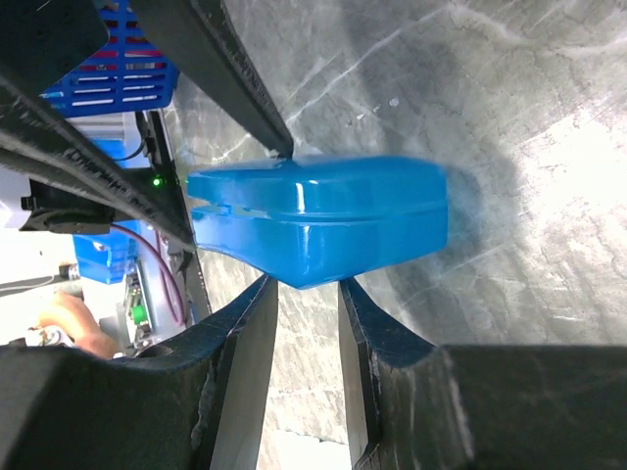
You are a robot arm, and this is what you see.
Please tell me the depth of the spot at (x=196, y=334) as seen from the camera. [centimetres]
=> approximately 8.5 cm
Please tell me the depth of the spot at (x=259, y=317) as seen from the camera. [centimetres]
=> approximately 10.1 cm
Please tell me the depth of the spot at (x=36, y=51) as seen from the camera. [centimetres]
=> approximately 12.3 cm
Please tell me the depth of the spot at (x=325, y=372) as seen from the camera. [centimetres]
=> approximately 21.8 cm
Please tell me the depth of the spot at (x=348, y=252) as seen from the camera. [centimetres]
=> approximately 10.8 cm
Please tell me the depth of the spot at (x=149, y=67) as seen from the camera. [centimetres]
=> approximately 35.4 cm
